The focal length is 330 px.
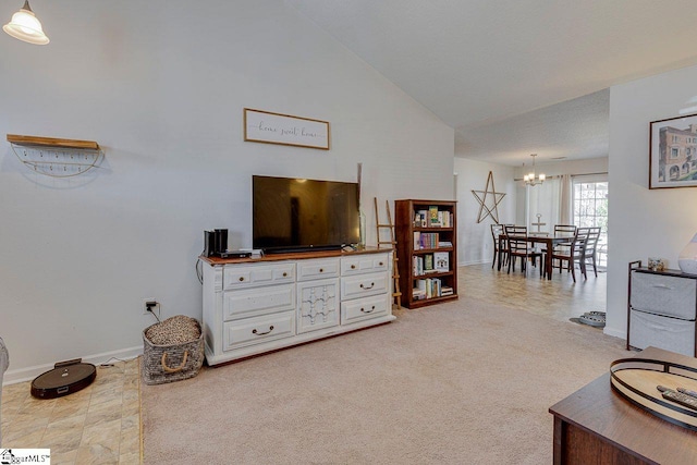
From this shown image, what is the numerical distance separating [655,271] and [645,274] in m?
0.07

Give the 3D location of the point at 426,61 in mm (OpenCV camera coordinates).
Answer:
(818, -1796, 3447)

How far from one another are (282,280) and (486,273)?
4.78m

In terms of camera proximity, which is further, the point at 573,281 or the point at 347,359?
the point at 573,281

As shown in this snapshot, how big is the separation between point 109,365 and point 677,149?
15.5 feet

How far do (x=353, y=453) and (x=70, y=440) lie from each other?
4.64 ft

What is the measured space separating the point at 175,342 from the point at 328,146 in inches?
90.7

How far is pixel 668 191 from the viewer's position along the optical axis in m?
2.69

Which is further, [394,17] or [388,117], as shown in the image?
[388,117]

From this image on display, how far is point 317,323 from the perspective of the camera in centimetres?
287

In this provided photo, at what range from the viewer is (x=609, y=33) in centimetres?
245

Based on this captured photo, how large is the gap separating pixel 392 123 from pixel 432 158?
0.79 m

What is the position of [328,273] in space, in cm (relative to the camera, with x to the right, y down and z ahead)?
(-18, 37, 291)

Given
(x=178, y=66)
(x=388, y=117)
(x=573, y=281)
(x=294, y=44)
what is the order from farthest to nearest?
1. (x=573, y=281)
2. (x=388, y=117)
3. (x=294, y=44)
4. (x=178, y=66)

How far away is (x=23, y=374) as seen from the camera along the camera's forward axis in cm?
227

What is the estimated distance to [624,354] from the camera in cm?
258

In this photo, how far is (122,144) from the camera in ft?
8.32

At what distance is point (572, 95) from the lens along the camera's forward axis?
10.8ft

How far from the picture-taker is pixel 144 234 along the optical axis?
2.63m

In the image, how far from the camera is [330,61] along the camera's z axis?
354cm

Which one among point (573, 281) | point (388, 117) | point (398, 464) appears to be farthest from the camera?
point (573, 281)

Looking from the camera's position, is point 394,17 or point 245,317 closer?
point 245,317

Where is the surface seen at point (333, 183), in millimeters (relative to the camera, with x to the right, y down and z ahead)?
(-145, -482, 3229)
